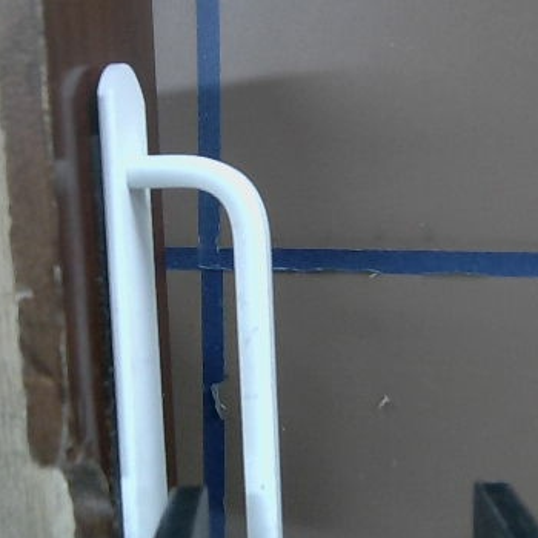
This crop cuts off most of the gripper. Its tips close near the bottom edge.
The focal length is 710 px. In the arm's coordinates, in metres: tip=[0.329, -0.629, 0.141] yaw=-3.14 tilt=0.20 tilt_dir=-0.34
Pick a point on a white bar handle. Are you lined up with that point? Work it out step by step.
White bar handle: at (131, 172)
Where the gripper would land: (380, 387)
Gap right in the picture ≈ -0.042 m
Gap up in the picture ≈ 0.078 m
Picture right, in the arm's axes = (cos(yaw), sin(yaw)) = (cos(-3.14), sin(-3.14)) = (-1.000, -0.002)
Picture up, in the arm's axes = (-sin(yaw), cos(yaw)) = (0.002, -1.000)
Move = gap right · picture right + gap up · picture up = -0.042 · (-1.000, -0.002) + 0.078 · (0.002, -1.000) = (0.042, -0.078) m
New position = tip + move = (0.329, -0.629) + (0.042, -0.078) = (0.371, -0.707) m
Distance to move = √(0.042² + (-0.078)²) = 0.089 m
Lined up (within 0.02 m)? 0.089 ≥ 0.02, so no
